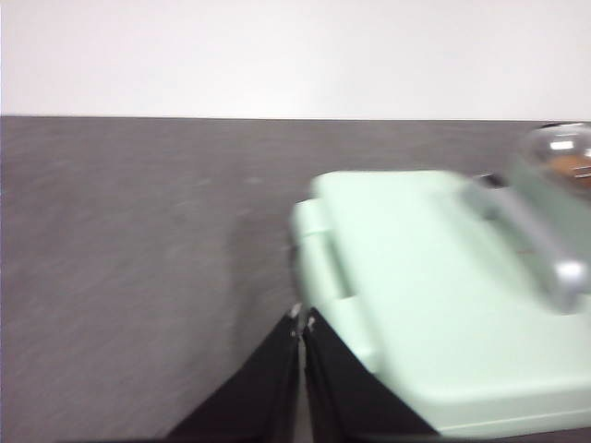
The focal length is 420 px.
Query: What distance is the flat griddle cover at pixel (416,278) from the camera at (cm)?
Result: 31.3 centimeters
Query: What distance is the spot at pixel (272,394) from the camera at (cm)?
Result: 7.7 centimeters
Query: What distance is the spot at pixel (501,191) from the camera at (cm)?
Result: 35.2 centimeters
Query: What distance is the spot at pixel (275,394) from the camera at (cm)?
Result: 7.8 centimeters
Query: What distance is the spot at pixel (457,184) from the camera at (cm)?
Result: 42.7 centimeters
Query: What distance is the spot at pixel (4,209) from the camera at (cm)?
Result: 46.8 centimeters
